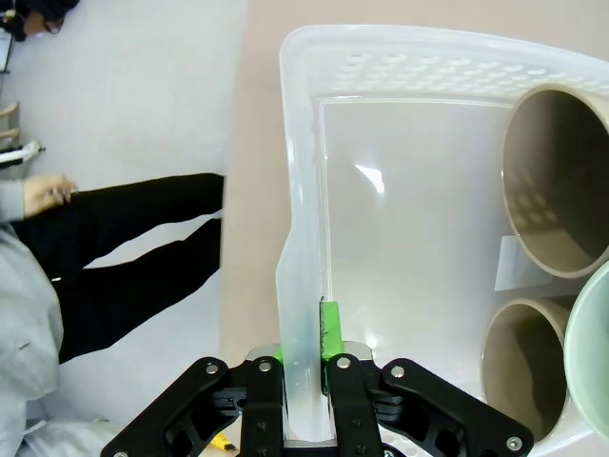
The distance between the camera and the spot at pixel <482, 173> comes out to twenty-two centimetres.
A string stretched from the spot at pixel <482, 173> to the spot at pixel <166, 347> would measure one hundred eighty-two centimetres.
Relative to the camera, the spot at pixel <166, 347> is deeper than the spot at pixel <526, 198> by one hundred fifty-one centimetres.
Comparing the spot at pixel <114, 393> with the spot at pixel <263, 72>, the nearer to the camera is the spot at pixel <263, 72>.
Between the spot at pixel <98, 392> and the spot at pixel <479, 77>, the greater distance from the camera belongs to the spot at pixel <98, 392>.
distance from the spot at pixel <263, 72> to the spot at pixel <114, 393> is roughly two hundred sixty-four centimetres
